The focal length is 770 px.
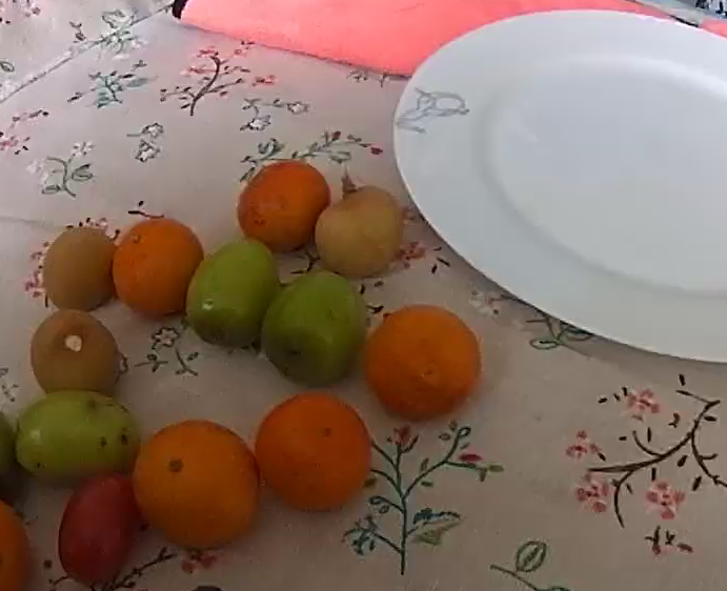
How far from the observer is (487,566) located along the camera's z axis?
0.191 meters

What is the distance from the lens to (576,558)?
19.1 cm

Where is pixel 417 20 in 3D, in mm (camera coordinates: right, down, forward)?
(21, -126, 342)

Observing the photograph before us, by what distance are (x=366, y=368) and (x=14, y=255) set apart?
157mm

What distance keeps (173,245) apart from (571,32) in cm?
20.8

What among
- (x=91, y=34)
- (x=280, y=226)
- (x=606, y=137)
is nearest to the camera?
(x=280, y=226)

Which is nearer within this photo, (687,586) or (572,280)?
(687,586)

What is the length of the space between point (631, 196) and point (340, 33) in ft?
0.509

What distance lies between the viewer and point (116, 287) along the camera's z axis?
252 millimetres

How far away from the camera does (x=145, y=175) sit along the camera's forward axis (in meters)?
0.306

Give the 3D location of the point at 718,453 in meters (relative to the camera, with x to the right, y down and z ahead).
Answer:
(0.102, 0.044, 0.206)

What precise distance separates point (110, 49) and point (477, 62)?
0.650 feet

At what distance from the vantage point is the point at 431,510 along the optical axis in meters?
0.204

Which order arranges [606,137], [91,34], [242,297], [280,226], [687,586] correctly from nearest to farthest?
[687,586], [242,297], [280,226], [606,137], [91,34]

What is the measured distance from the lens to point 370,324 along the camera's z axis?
0.247 m

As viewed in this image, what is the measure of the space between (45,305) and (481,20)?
22.2 centimetres

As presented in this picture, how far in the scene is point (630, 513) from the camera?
19.8 centimetres

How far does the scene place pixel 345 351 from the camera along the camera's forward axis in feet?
0.724

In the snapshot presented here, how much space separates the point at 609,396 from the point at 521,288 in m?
0.043

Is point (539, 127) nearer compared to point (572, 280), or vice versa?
point (572, 280)

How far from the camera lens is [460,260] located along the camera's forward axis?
0.260m

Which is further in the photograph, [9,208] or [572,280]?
[9,208]

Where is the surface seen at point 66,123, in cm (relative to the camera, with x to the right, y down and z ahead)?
(-13.8, -8.2, 34.0)
